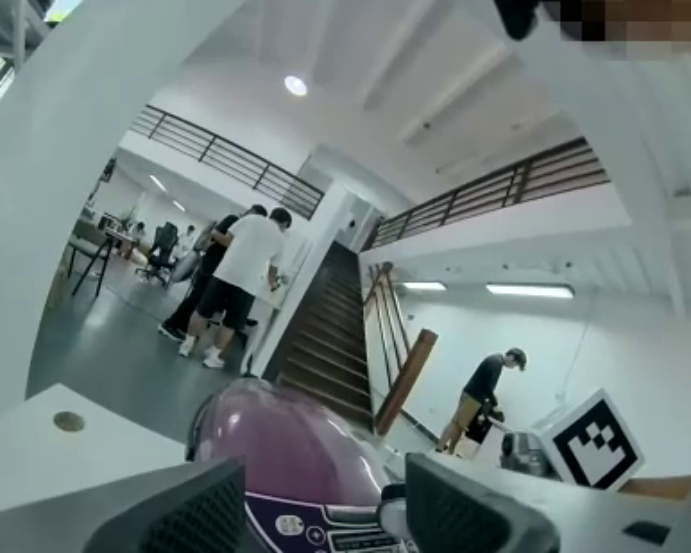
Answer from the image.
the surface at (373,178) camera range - 7.47 meters
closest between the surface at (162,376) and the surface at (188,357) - The surface at (162,376)
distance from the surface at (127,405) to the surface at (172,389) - 0.41 meters
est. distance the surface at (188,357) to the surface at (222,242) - 1.10 meters
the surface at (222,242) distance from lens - 2.35 meters
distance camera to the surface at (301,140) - 6.73 meters
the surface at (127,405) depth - 1.09 meters
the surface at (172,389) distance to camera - 1.50 meters
